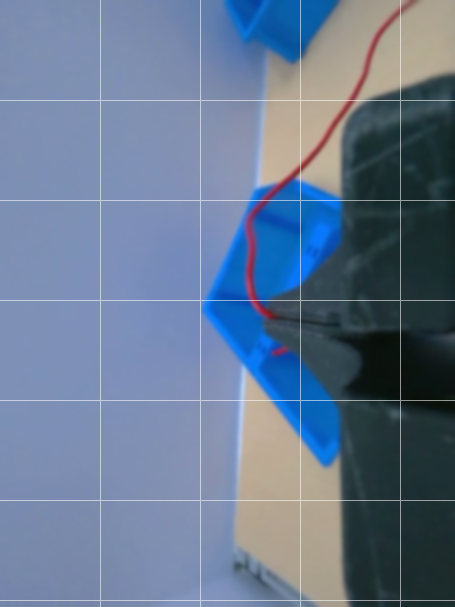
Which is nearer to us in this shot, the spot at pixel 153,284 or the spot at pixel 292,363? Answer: The spot at pixel 292,363
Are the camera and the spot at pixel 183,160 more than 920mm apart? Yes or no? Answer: No
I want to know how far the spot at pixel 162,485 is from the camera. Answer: 554mm
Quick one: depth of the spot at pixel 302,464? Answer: 525mm
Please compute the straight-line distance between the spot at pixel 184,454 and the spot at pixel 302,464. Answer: 183mm
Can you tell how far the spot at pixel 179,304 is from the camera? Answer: 593mm
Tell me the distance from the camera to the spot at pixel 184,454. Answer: 580mm
